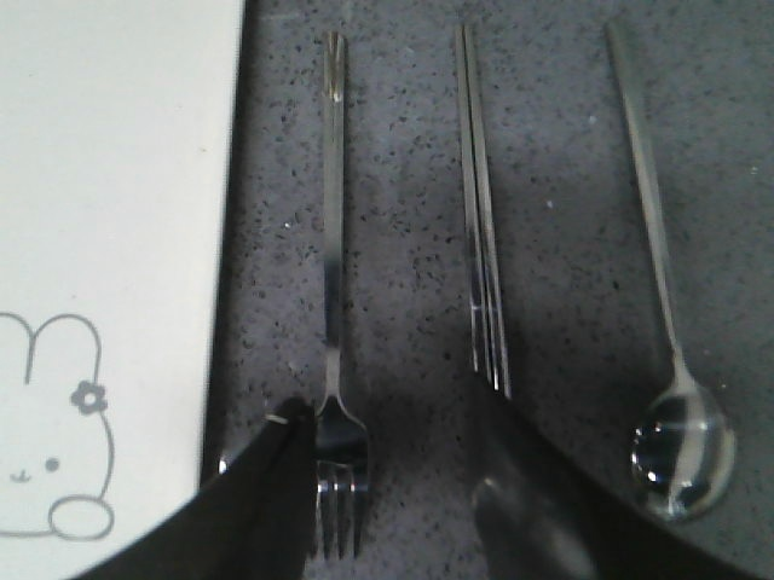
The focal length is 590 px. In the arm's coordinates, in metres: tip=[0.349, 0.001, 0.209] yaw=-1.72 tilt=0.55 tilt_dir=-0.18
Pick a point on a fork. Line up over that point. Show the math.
Fork: pixel (342, 435)
Spot straight below the gripper: (392, 417)
Gap right in the image ≈ -0.016 m
Gap up in the image ≈ -0.005 m
Image right, in the arm's axes = (cos(yaw), sin(yaw)) = (cos(-1.72), sin(-1.72)) = (-0.149, -0.989)
Image up, in the arm's axes = (-sin(yaw), cos(yaw)) = (0.989, -0.149)
Move = gap right × image right + gap up × image up = -0.016 × (-0.149, -0.989) + (-0.005) × (0.989, -0.149) = (-0.003, 0.017) m
Target = tip + move = (0.349, 0.001) + (-0.003, 0.017) = (0.346, 0.018) m
Length of the move = √((-0.003)² + 0.017²) = 0.017 m
Lined up to begin with (within 0.02 m)? 0.017 < 0.02, so yes
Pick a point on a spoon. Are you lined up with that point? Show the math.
Spoon: pixel (683, 447)
Spot straight below the gripper: (392, 417)
Gap right in the image ≈ 0.102 m
Gap up in the image ≈ -0.012 m
Image right, in the arm's axes = (cos(yaw), sin(yaw)) = (cos(-1.72), sin(-1.72)) = (-0.149, -0.989)
Image up, in the arm's axes = (-sin(yaw), cos(yaw)) = (0.989, -0.149)
Move = gap right × image right + gap up × image up = 0.102 × (-0.149, -0.989) + (-0.012) × (0.989, -0.149) = (-0.027, -0.099) m
Target = tip + move = (0.349, 0.001) + (-0.027, -0.099) = (0.322, -0.098) m
Length of the move = √((-0.027)² + (-0.099)²) = 0.103 m
Lined up (within 0.02 m)? 0.103 ≥ 0.02, so no
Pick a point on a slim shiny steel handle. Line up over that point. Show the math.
Slim shiny steel handle: pixel (334, 41)
Spot straight below the gripper: (392, 417)
Gap right in the image ≈ -0.018 m
Gap up in the image ≈ 0.140 m
Image right, in the arm's axes = (cos(yaw), sin(yaw)) = (cos(-1.72), sin(-1.72)) = (-0.149, -0.989)
Image up, in the arm's axes = (-sin(yaw), cos(yaw)) = (0.989, -0.149)
Move = gap right × image right + gap up × image up = -0.018 × (-0.149, -0.989) + 0.140 × (0.989, -0.149) = (0.141, -0.003) m
Target = tip + move = (0.349, 0.001) + (0.141, -0.003) = (0.490, -0.002) m
Length of the move = √(0.141² + (-0.003)²) = 0.141 m
Lined up to begin with (within 0.02 m)? 0.141 ≥ 0.02, so no
